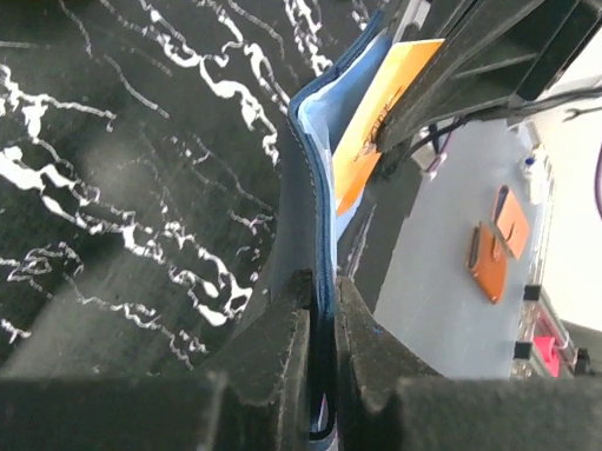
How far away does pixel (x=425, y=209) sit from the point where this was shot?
~60.9 cm
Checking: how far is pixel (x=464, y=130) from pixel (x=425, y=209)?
~17.1 cm
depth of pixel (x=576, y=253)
~248.1 cm
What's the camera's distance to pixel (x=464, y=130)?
~70.8 cm
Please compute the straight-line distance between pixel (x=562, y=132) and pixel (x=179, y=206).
~314.0 cm
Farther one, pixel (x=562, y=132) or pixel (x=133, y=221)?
pixel (x=562, y=132)
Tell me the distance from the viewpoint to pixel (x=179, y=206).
~35.0 cm
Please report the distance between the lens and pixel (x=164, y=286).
~33.8 cm
